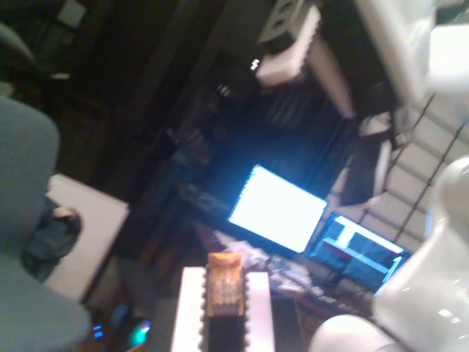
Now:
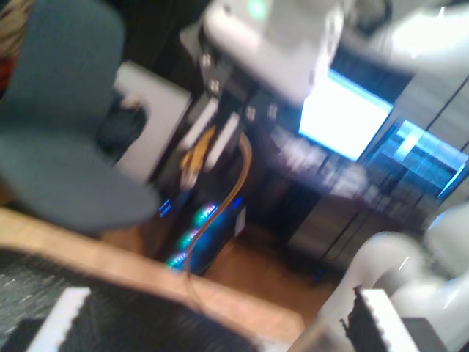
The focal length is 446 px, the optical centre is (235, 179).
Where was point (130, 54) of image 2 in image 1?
[63, 168]
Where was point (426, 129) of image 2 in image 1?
[359, 223]
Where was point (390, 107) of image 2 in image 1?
[325, 203]
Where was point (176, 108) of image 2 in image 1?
[113, 217]
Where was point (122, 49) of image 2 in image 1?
[54, 157]
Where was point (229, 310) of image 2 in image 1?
out of view
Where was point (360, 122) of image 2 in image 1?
[297, 221]
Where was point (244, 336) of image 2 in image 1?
out of view
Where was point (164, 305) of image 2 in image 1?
out of view
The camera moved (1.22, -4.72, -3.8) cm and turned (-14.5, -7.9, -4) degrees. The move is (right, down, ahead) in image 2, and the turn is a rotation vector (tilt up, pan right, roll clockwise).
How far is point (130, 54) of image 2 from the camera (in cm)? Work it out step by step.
Same point in image 1: (63, 168)
Lens distortion: small
With the camera's turn undone = (63, 168) rotated by (14.5, 7.9, 4) degrees = (130, 45)
Parallax in y = 45 − 54 = -9 px, too small to triangulate
Estimated depth ≈ 257.6 cm
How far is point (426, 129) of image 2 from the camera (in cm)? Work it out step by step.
Same point in image 1: (359, 223)
Lens distortion: small
With the camera's turn undone = (359, 223) rotated by (14.5, 7.9, 4) degrees = (430, 120)
Parallax in y = 120 − 129 = -9 px, too small to triangulate
Estimated depth ≈ 266.7 cm
